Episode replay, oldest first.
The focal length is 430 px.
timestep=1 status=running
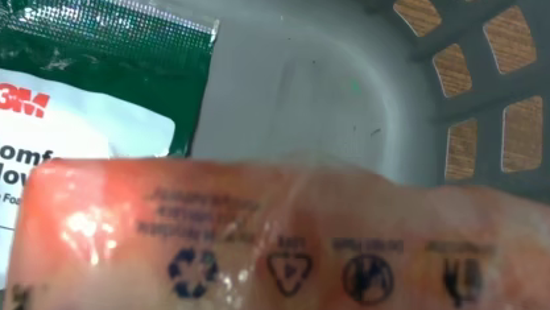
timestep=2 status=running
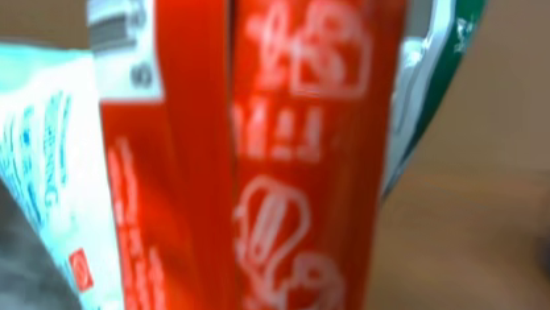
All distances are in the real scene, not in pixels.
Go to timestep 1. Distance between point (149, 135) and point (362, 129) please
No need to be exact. About 8 cm, straight-line.
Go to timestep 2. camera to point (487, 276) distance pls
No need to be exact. Somewhere near 53 cm.
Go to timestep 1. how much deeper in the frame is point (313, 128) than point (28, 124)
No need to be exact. Around 4 cm, I think.
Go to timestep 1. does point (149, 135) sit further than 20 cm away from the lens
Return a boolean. False
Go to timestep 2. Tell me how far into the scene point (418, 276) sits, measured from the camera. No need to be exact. About 52 cm from the camera.
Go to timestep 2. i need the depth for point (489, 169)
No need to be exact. Close to 63 cm.
